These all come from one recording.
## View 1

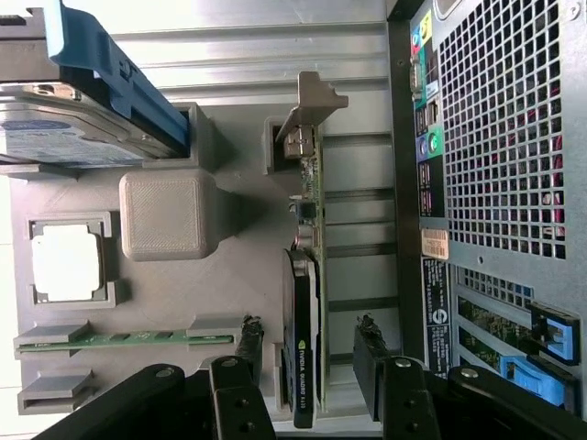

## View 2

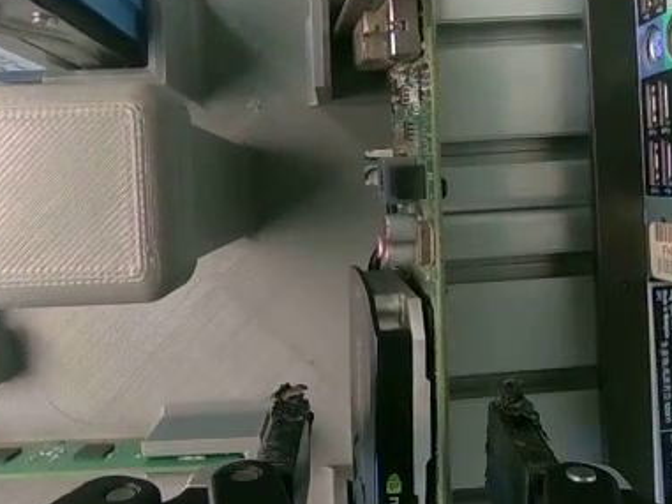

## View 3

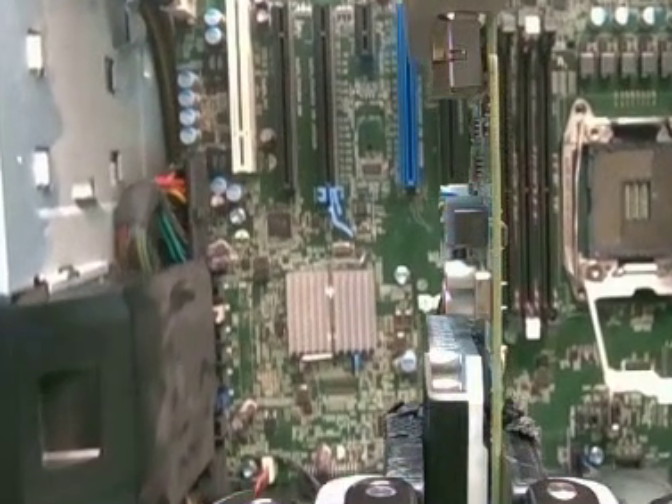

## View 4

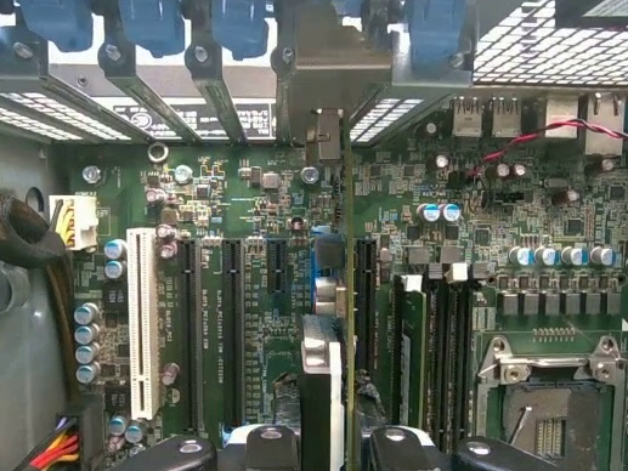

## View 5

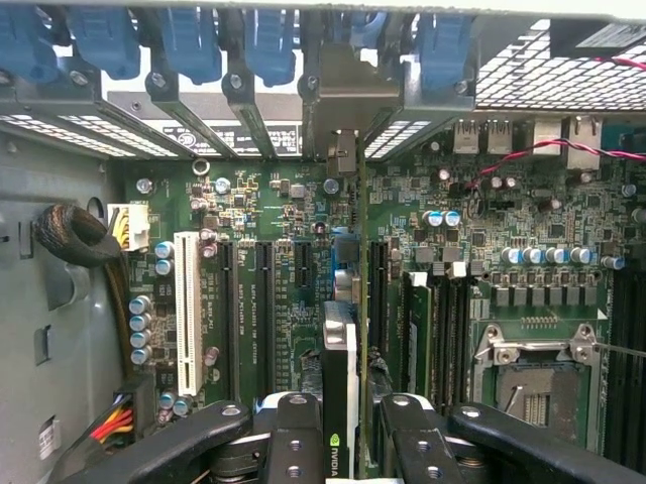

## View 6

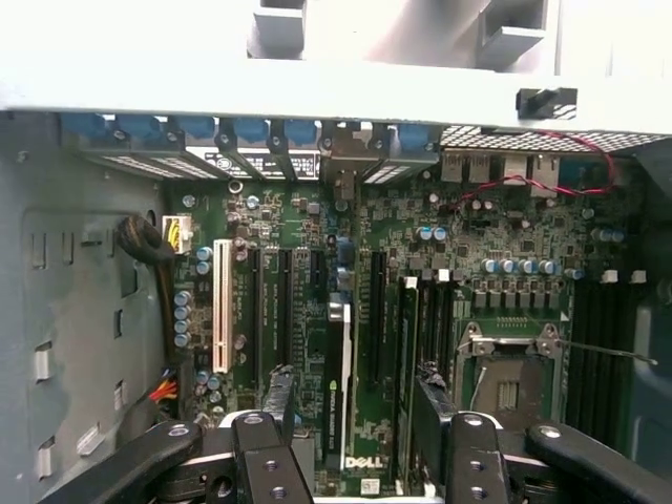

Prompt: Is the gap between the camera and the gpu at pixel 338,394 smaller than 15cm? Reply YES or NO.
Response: NO

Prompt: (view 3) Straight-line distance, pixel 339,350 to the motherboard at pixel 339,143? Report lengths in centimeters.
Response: 10.5

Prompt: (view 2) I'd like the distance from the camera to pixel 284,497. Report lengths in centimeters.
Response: 10.0

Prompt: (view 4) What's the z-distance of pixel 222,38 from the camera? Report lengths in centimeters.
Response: 10.4

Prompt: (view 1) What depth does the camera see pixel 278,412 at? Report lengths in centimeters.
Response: 26.3

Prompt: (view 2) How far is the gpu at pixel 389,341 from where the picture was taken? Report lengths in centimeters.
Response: 15.4

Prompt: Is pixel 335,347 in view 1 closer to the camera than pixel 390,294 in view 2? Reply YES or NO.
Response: NO

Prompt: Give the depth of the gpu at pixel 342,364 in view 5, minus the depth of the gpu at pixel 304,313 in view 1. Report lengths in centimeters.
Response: -5.3

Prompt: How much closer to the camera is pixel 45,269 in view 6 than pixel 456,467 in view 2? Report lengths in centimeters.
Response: 8.5

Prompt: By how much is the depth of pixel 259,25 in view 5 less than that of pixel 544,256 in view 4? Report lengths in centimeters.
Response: 13.8

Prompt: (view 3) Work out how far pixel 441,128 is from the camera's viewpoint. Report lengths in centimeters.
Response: 34.8

